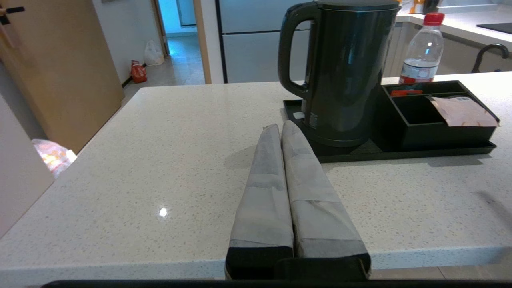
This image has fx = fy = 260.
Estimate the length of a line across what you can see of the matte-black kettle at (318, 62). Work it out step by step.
Real size ~ 18.2 cm
Endpoints: (278, 53), (381, 77)
Size in pixels = sqrt((381 - 278)**2 + (77 - 53)**2) = 106 px
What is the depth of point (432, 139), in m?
0.466
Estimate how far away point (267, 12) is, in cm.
176.1
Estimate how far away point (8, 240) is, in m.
0.356
